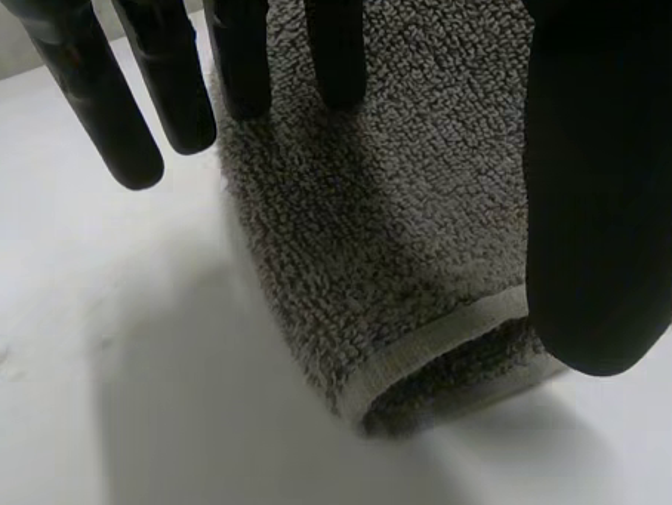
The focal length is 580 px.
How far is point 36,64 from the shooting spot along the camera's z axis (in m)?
0.66

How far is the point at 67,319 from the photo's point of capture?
202 mm

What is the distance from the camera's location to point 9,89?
58.9 cm

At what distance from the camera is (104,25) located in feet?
2.19
